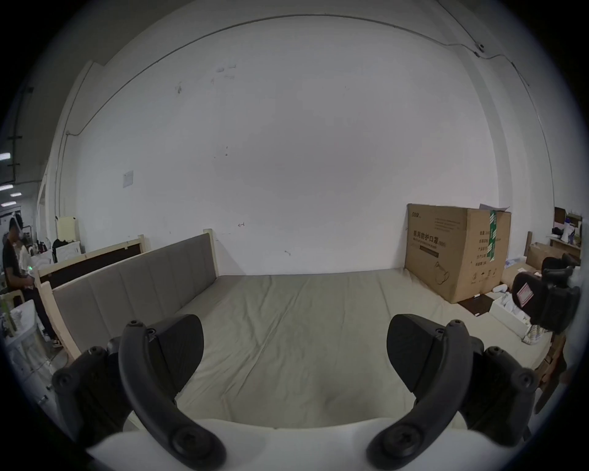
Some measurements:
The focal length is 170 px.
Is the spot at pixel 256,284 farther from the camera than the spot at pixel 157,272, or is it the other way around?
the spot at pixel 256,284
In this image, which is closer: the spot at pixel 405,226 or the spot at pixel 407,341?
the spot at pixel 407,341
What's the as-the-crow-flies distance from the spot at pixel 384,208 to the spot at pixel 157,272?
145.3 cm
how far away is the spot at pixel 145,222 from the camera in this shot
128.3 cm
depth from camera for the spot at pixel 290,107
105.7 cm
Work out how far the spot at pixel 384,208 is from the camera's viewpoint.
115.2 cm
